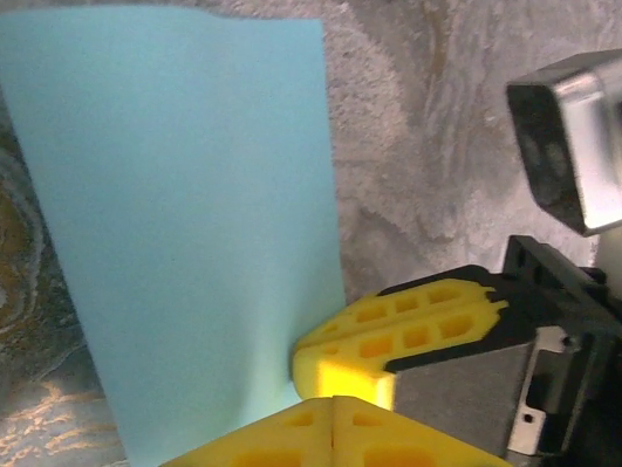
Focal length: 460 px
more remote of the surface at (415, 406) and the surface at (369, 441): The surface at (415, 406)
measured depth of the surface at (69, 18): 7.9 cm
viewer distance to the surface at (414, 28): 16.5 cm
the surface at (446, 246) camera range: 21.9 cm
the surface at (250, 268) observed depth: 12.4 cm
true distance the surface at (189, 155) to the surface at (69, 18): 3.3 cm
distance from camera to the surface at (189, 155): 10.3 cm
